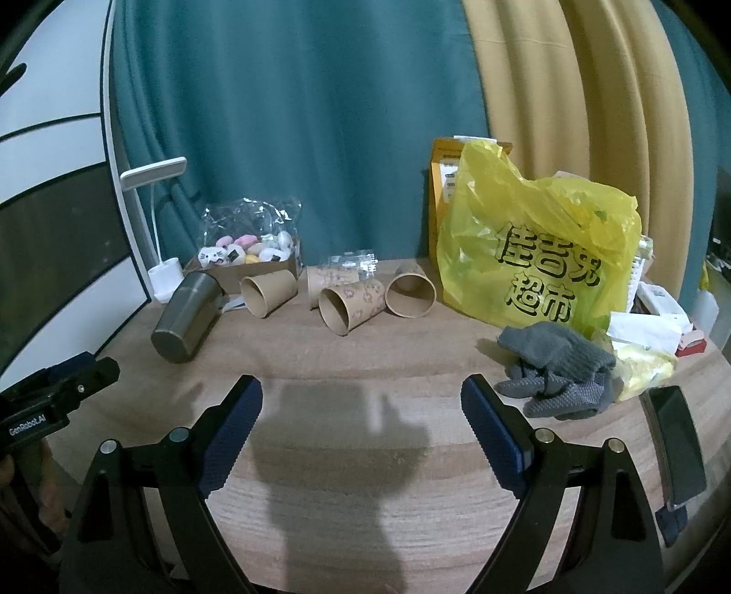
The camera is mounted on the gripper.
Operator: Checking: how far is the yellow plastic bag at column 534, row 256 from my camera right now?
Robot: Approximately 332 millimetres
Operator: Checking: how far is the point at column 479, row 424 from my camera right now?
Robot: Approximately 91 millimetres
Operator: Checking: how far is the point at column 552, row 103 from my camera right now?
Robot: Approximately 371 millimetres
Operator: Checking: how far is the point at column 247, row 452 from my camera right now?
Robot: Approximately 244 millimetres
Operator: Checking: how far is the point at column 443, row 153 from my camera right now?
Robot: Approximately 413 millimetres
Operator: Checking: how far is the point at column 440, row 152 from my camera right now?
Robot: Approximately 414 millimetres
